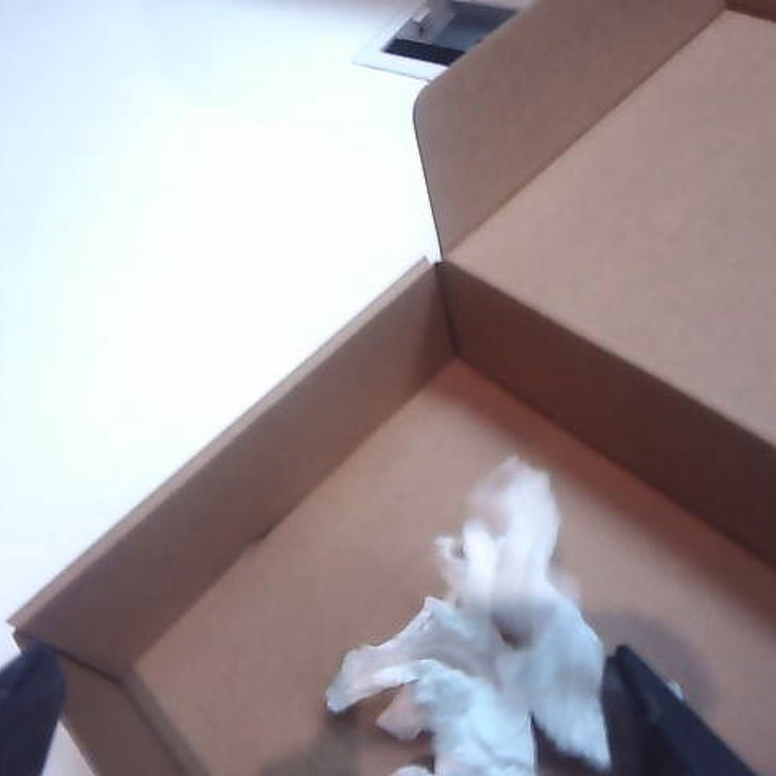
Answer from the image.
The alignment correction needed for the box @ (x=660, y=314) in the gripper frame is 3.5 in to the right and 0.8 in down.
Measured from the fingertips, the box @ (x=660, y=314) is 6.9 in away.
